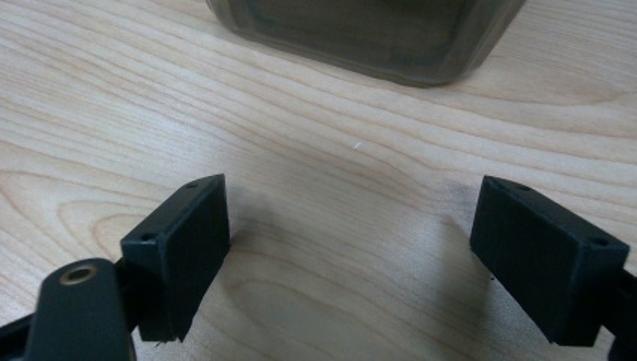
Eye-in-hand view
The camera is separated from point (400, 217) by 4.2 inches.
The distance from the camera to point (317, 18) comes out to 5.0 inches.
The estimated depth of point (194, 259) from the camera is 2.8 inches.
Point (166, 208) appears at a camera distance of 2.8 inches.
